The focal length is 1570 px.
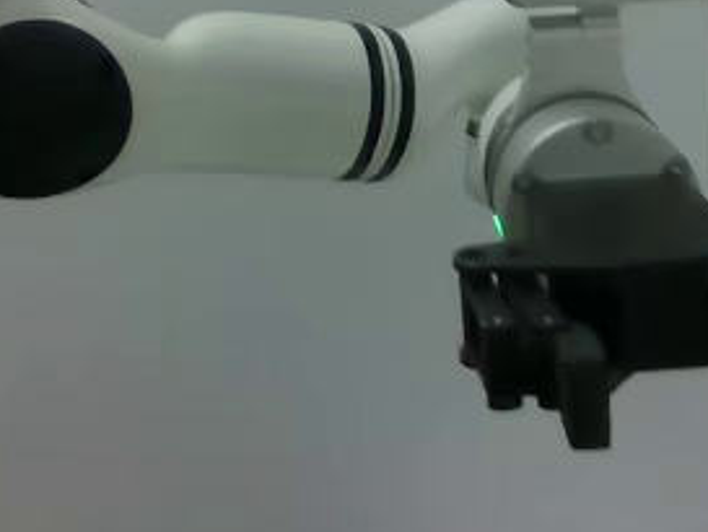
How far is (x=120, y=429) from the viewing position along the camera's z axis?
2.736 feet

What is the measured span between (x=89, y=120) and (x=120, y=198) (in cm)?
33.8

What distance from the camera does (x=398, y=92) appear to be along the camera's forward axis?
517 mm

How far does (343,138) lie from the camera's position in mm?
516

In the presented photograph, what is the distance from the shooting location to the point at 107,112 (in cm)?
47.5

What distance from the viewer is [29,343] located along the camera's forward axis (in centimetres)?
83.3

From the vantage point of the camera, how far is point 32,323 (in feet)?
2.726

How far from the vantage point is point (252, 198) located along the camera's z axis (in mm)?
799

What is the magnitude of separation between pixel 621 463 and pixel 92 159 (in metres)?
0.404

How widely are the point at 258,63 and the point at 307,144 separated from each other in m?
0.033

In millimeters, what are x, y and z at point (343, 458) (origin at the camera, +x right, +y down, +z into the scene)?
(-5, 98, 819)

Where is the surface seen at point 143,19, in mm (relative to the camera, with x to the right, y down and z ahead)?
(-105, -124, 785)

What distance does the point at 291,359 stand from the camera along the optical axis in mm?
813

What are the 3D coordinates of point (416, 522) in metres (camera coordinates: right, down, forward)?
(0.032, 0.131, 0.820)

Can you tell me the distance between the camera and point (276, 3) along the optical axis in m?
0.774

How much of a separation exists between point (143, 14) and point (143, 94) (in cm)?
31.4
